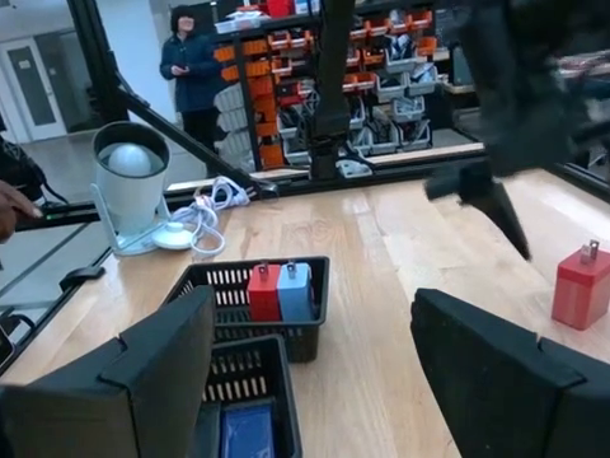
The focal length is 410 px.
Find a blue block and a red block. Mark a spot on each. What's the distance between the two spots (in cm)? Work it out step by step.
Blue block: at (296, 304), depth ≈ 37.2 cm
Red block: at (587, 269), depth ≈ 32.9 cm
Difference across the image ≈ 23.6 cm
Depth difference = 37.2 - 32.9 = 4.3 cm
Distance = √(difference across the image² + depth difference²) = √(23.6² + 4.3²) = 24.0 cm
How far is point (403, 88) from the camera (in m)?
2.22
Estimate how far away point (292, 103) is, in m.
2.54
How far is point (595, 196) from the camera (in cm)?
56.8
